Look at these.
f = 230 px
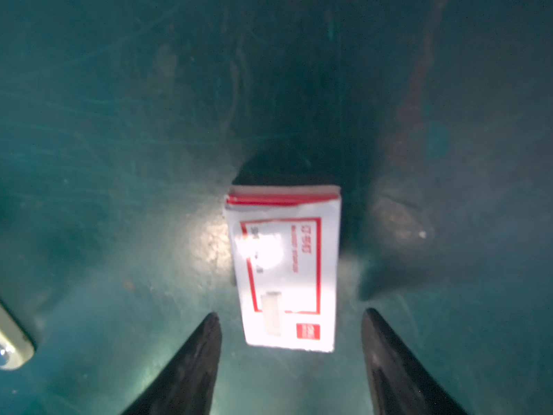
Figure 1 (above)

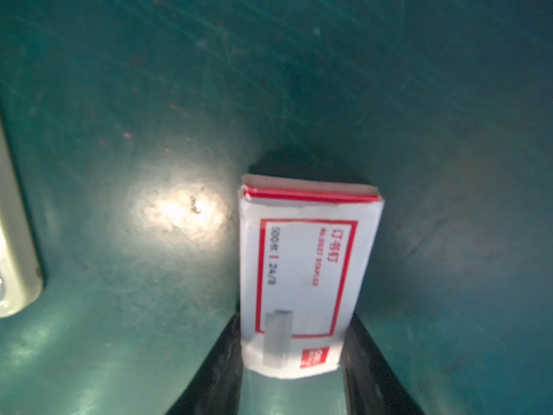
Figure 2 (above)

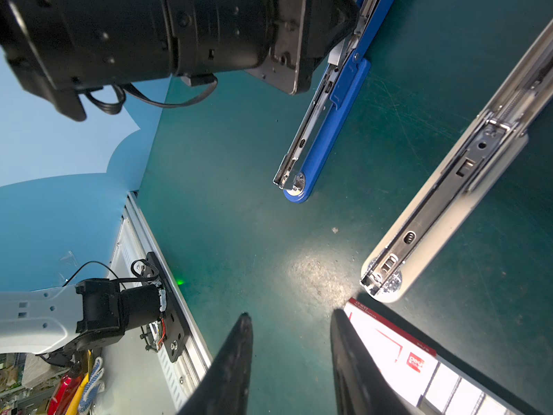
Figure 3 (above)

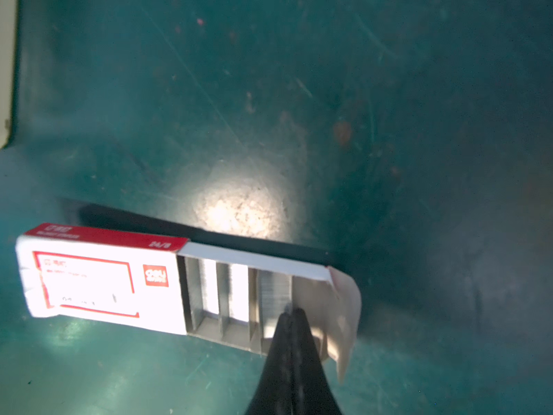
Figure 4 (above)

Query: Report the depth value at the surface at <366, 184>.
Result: 7.3 cm.
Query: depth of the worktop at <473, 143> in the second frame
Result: 6.0 cm.
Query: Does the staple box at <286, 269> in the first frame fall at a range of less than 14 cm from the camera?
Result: Yes.
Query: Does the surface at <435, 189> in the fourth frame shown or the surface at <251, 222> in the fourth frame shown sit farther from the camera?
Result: The surface at <251, 222> in the fourth frame shown.
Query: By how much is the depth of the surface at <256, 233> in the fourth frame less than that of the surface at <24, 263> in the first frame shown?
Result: 3.1 cm.
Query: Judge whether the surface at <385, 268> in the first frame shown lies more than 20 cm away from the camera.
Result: No.
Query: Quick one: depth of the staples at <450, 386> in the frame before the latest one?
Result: 16.6 cm.
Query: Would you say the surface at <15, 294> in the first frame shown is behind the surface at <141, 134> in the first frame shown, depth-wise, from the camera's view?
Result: Yes.
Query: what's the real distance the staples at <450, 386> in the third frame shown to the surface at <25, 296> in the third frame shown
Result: 46.3 cm.
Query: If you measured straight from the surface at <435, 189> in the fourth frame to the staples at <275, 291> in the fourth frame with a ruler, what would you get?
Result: 6.7 cm.
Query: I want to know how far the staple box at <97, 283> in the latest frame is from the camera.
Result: 10.1 cm.
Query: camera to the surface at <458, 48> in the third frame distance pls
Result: 16.6 cm.
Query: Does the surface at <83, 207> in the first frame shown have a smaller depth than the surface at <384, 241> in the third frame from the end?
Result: No.
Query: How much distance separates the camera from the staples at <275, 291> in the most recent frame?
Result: 9.6 cm.
